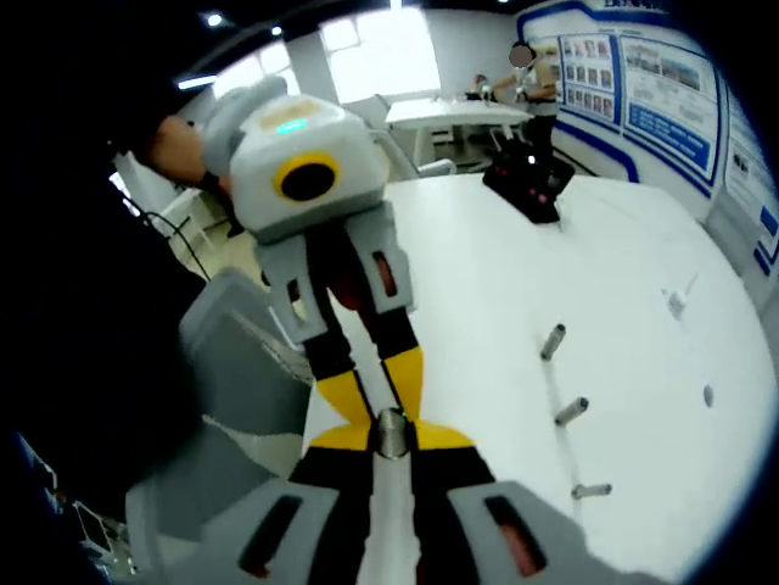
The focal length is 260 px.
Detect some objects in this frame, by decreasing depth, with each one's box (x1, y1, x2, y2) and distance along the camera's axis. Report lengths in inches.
- white table: [386, 99, 532, 167]; 59.0 in
- gray chair: [371, 130, 456, 179]; 26.9 in
- black electronic device: [482, 140, 575, 224]; 18.3 in

